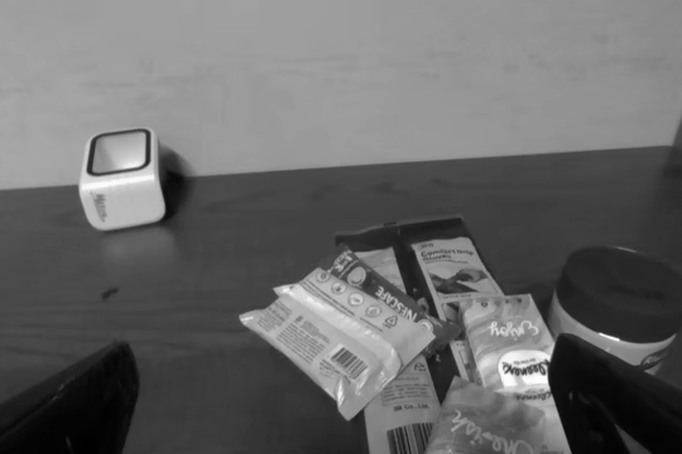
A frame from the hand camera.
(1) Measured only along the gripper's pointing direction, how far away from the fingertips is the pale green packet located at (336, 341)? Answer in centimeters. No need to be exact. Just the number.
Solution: 16
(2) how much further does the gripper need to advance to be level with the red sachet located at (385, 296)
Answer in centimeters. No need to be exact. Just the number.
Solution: 21
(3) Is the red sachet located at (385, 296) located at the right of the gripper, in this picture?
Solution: Yes
